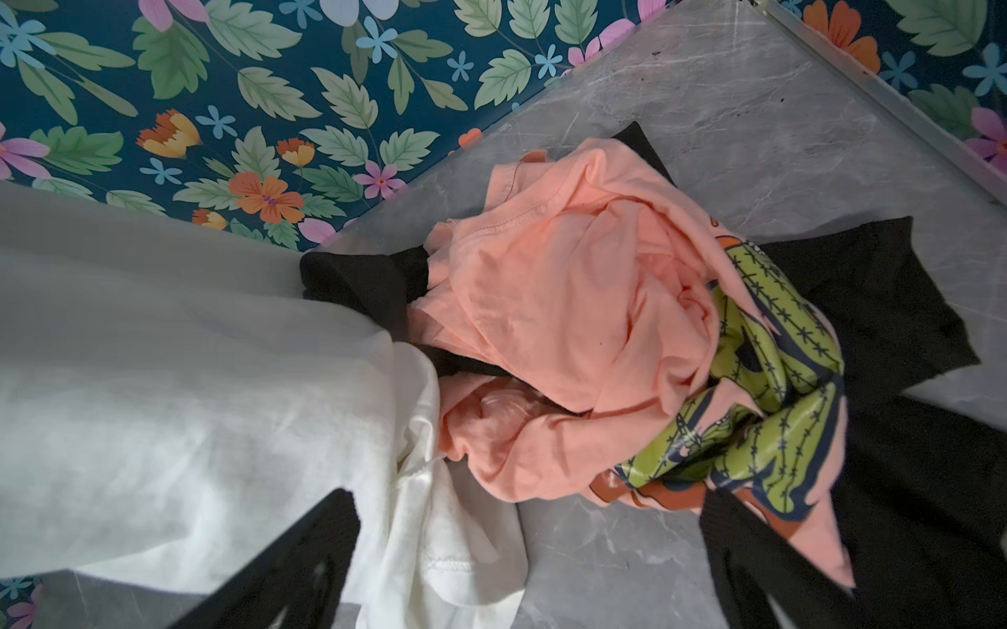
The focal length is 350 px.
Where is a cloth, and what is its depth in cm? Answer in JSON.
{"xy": [592, 286], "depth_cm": 20.6}
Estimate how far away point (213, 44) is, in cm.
32.0
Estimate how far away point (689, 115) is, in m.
0.318
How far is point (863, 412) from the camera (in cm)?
18.9
